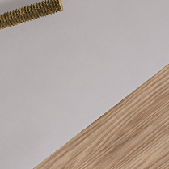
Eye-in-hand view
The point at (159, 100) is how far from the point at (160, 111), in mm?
About 11 mm apart.
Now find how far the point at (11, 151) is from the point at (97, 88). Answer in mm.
Roughly 97 mm.
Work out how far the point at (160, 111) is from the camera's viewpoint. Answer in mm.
Close to 295 mm.
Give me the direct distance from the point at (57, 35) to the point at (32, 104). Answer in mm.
63 mm or so.
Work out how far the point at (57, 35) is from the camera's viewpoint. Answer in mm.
I'd say 249 mm.
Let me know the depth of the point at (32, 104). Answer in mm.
Roughly 280 mm from the viewpoint.
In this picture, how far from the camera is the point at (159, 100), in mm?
289 mm or so.
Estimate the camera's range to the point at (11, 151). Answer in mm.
It's roughly 307 mm from the lens.
